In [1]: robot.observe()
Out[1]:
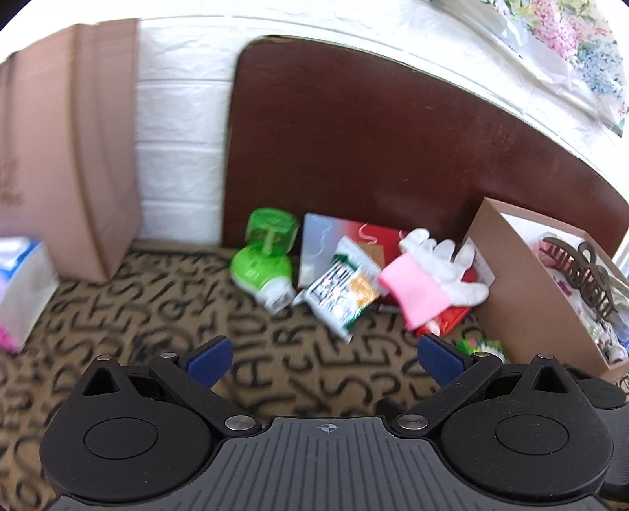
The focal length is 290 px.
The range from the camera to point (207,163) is 301 mm.
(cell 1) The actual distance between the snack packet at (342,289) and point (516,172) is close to 296 mm.
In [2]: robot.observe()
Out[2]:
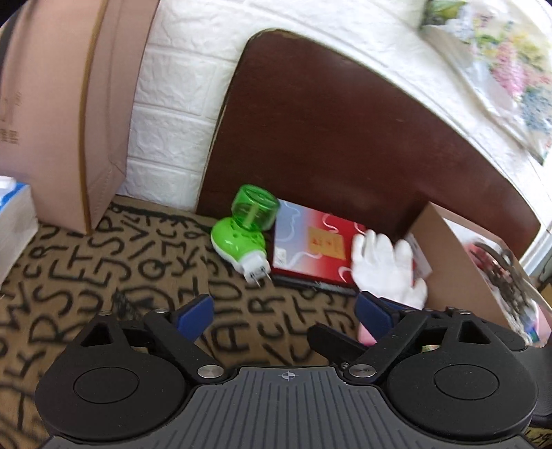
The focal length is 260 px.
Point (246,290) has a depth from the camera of 249 mm.
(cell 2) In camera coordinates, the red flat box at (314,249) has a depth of 302 mm.
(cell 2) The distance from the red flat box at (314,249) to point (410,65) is 277 mm.
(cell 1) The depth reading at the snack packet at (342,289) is 265 mm.
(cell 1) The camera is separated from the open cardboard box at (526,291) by 250 mm.
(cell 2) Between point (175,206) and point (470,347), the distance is 358 mm.
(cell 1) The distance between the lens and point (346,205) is 343 mm.
